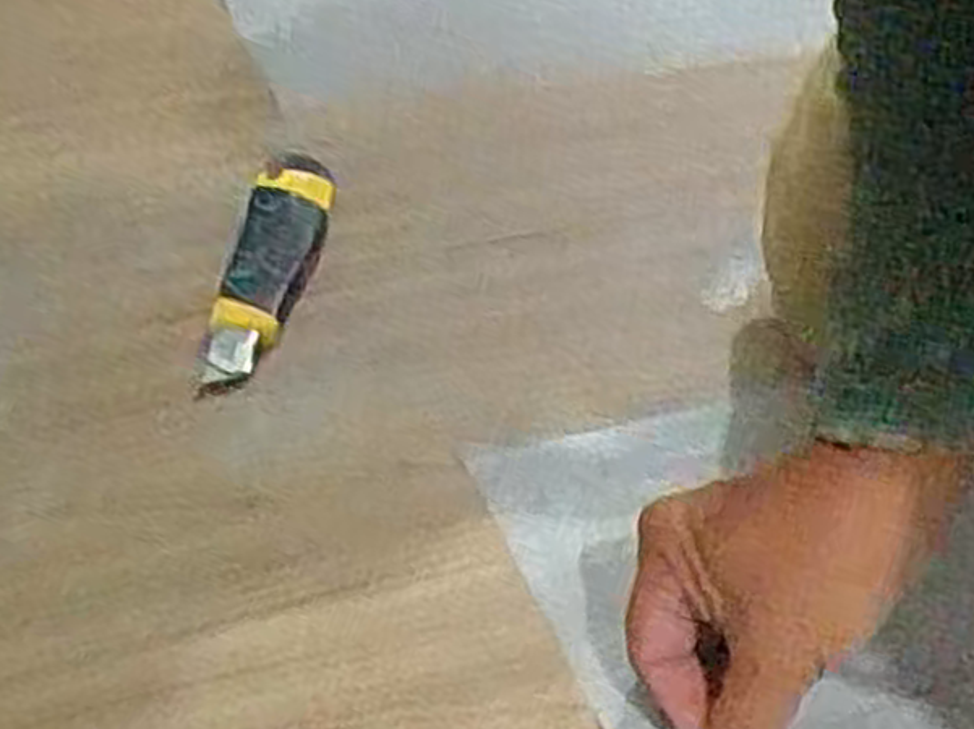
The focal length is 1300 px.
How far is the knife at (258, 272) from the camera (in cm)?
61.1
